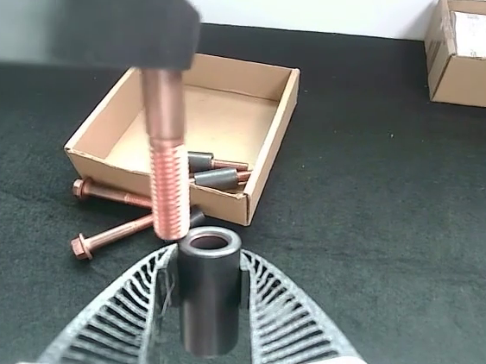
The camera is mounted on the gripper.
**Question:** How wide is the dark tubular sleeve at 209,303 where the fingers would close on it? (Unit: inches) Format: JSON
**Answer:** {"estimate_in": 0.8}

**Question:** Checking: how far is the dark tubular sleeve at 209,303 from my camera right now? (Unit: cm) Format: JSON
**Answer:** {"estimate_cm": 12.2}

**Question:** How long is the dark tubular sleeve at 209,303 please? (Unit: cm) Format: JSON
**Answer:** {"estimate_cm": 4.2}

